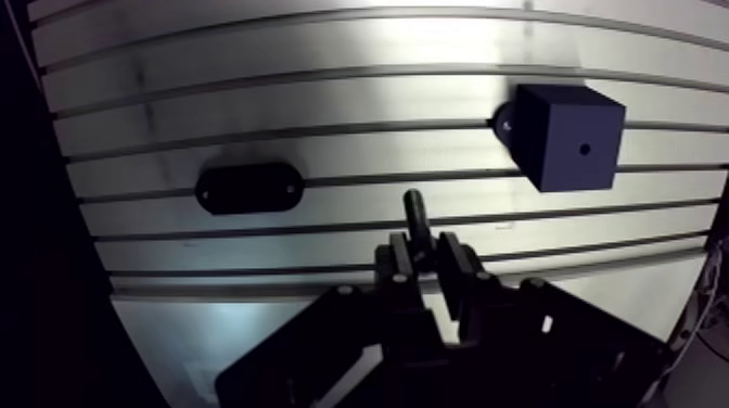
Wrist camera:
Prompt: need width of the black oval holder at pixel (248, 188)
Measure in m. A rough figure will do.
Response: About 0.04 m, judging by the image.

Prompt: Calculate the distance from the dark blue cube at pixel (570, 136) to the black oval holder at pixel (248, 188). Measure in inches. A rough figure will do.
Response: Straight line: 11 in.

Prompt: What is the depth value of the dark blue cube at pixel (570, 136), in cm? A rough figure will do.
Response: The camera is 29 cm from the dark blue cube at pixel (570, 136).

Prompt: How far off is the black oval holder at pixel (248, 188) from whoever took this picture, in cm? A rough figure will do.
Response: Around 37 cm.

